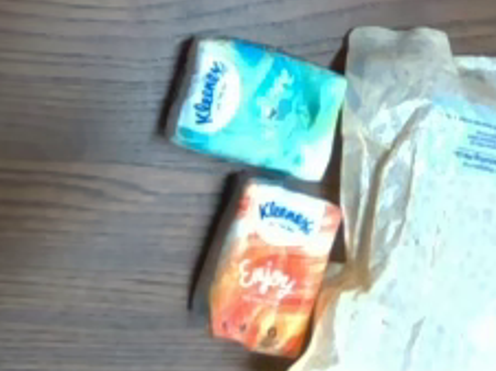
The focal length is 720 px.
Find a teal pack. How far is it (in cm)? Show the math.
Pixel: (262, 99)
Edge pixels: (183, 86), (334, 126)
Size in pixels = √((334 - 183)² + (126 - 86)²) = 156 px
Physical size ≈ 7.4 cm
Distance from the camera = focal length · physical size / size in pixels = 720 · 7.4 / 156 = 34.2 cm
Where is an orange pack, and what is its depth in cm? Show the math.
Pixel: (282, 229)
Edge pixels: (244, 345), (289, 191)
Size in pixels = √((289 - 244)² + (345 - 191)²) = 160 px
Physical size ≈ 7.5 cm
Distance from the camera = focal length · physical size / size in pixels = 720 · 7.5 / 160 = 33.8 cm
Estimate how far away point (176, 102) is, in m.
0.330
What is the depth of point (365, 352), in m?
0.334
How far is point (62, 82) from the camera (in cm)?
33.8
